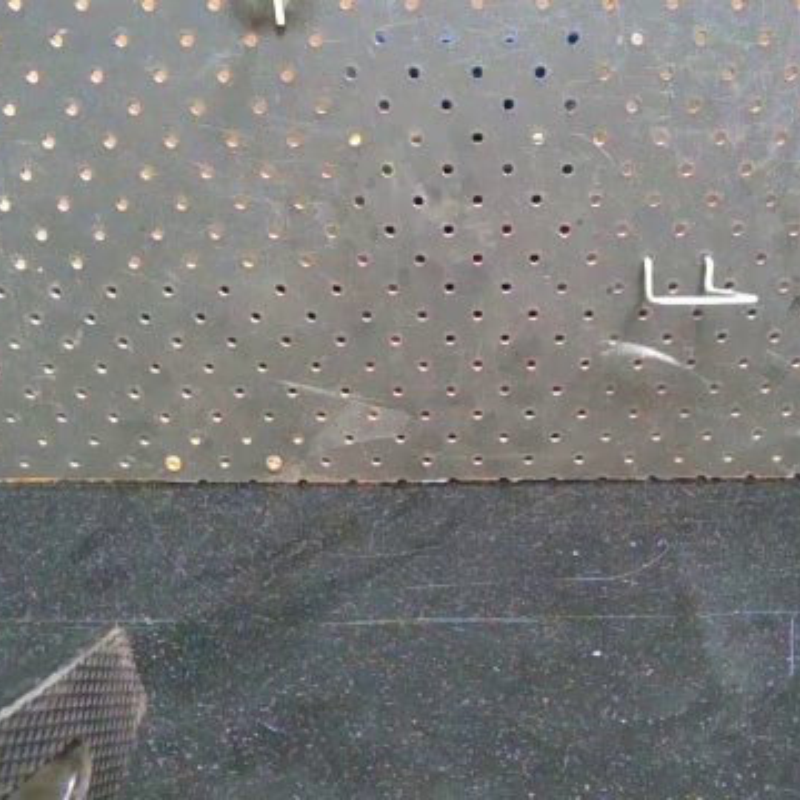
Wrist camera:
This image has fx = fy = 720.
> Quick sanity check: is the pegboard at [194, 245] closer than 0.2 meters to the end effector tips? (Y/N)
N
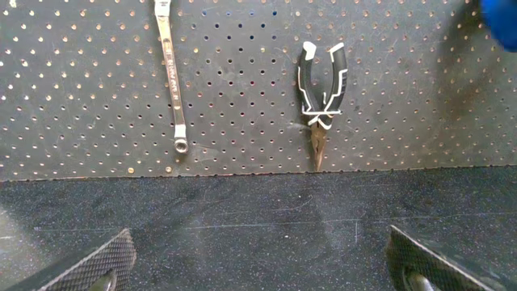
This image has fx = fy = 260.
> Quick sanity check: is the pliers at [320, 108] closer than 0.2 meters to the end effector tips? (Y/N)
N
